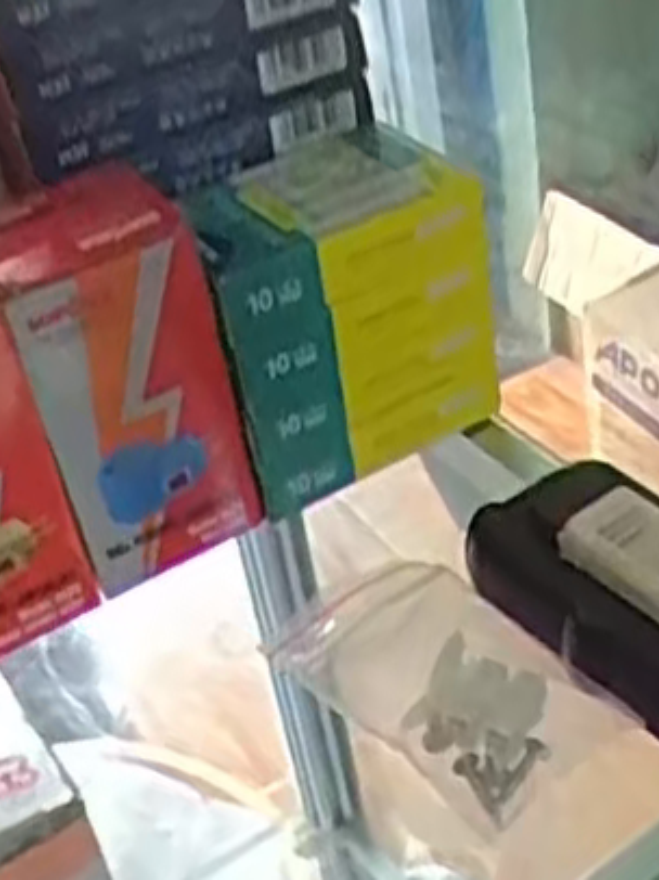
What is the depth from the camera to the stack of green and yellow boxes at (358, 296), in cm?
40.4
